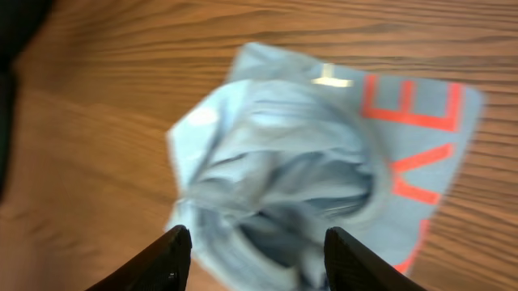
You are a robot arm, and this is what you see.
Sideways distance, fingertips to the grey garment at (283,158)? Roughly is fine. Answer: Right: 2 cm
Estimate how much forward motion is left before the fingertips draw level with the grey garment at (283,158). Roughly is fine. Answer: About 11 cm
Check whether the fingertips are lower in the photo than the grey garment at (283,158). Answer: Yes
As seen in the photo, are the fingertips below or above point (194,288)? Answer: Above
